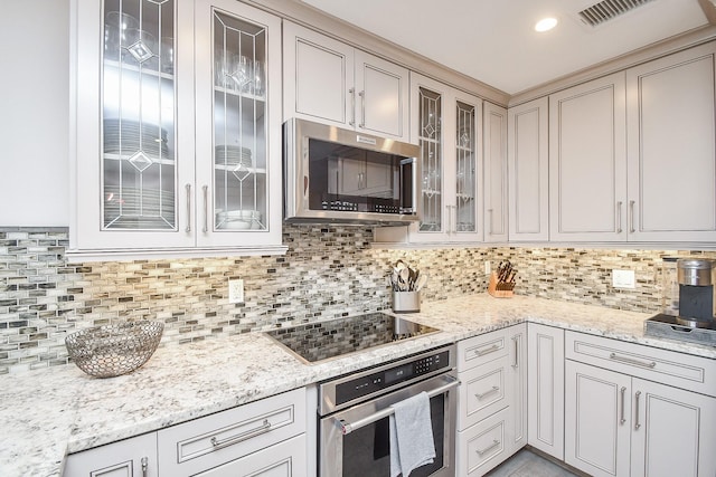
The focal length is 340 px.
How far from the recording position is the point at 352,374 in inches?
52.7

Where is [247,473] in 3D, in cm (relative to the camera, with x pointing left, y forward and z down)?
(36, 111, 76)

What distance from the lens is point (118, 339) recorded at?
1.24 meters

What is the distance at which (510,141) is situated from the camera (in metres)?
2.57

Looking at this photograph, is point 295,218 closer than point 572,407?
Yes

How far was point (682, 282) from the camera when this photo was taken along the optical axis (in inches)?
67.7

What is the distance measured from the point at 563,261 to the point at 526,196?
1.88ft

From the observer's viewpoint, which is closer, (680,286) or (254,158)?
(254,158)

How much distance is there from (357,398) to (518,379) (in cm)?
126

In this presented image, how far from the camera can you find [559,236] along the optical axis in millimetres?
2305

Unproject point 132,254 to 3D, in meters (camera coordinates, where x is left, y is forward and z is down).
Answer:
(0.79, 1.20, 0.05)

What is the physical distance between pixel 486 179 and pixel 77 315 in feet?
7.93

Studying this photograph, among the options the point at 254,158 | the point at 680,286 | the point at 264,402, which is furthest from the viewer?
the point at 680,286

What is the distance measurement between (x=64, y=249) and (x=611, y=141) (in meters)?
2.83

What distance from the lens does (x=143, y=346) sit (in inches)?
47.7

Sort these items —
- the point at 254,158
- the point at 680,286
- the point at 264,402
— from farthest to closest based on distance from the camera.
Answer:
the point at 680,286, the point at 254,158, the point at 264,402

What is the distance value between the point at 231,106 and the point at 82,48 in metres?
0.49

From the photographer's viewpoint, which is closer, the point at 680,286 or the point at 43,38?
the point at 43,38

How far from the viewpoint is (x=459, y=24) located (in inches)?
65.9

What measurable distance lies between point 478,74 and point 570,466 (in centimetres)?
246

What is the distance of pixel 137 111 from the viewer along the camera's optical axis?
1216 mm

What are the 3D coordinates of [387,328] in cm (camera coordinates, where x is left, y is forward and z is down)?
(-16, 181, 48)

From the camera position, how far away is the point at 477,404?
6.02 feet
